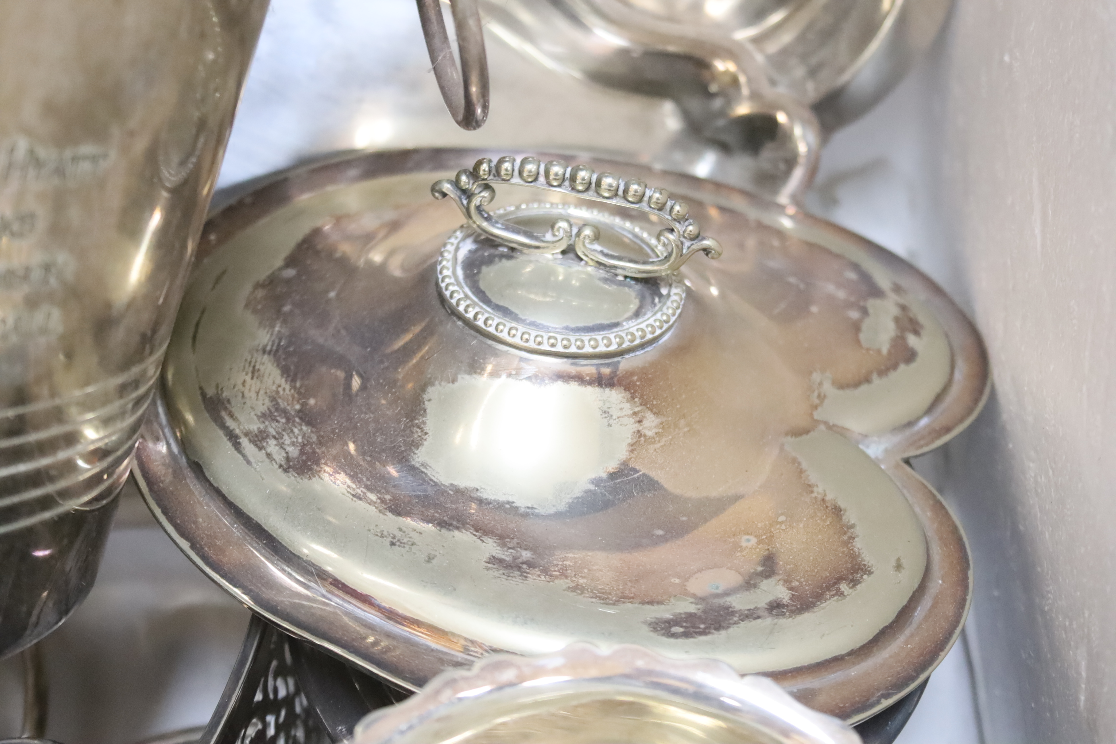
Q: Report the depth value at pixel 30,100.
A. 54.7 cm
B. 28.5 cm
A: B. 28.5 cm
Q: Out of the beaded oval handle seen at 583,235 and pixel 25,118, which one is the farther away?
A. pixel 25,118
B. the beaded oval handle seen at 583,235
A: B. the beaded oval handle seen at 583,235
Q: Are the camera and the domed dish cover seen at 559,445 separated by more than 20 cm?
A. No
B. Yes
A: B. Yes
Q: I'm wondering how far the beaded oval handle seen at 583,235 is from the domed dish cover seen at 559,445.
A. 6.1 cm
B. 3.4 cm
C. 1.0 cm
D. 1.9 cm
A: A. 6.1 cm
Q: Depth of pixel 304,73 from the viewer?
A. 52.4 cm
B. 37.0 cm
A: A. 52.4 cm
